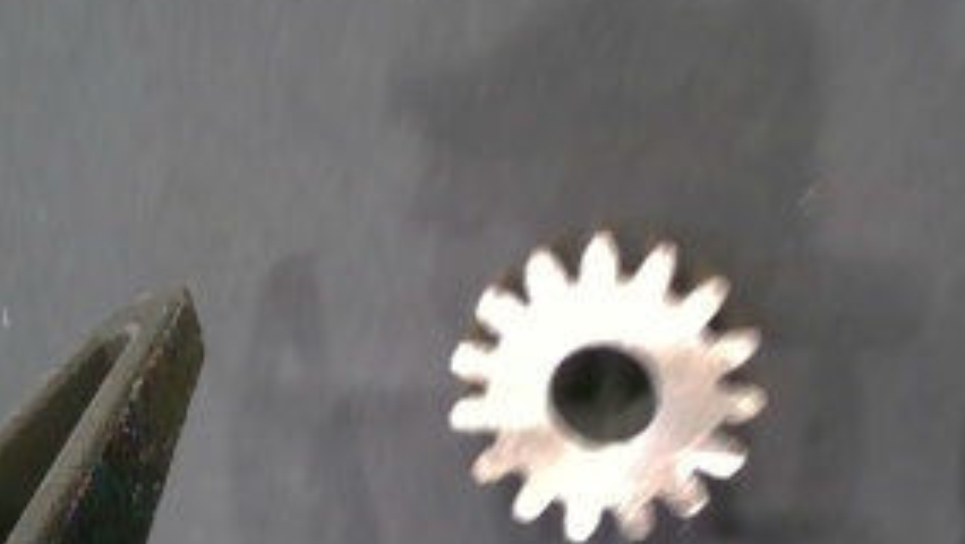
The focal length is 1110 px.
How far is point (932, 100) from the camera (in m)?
0.16
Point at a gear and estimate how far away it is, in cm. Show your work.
Position in the image: (609, 402)
Endpoints: (496, 285), (706, 478)
Size in pixels = √((706 − 496)² + (478 − 285)²) = 285 px
True size ≈ 3.9 cm
Depth = focal length × true size ÷ size in pixels = 1110 × 3.9 ÷ 285 = 15.2 cm
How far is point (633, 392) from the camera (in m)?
0.15
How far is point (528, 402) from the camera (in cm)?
15.0
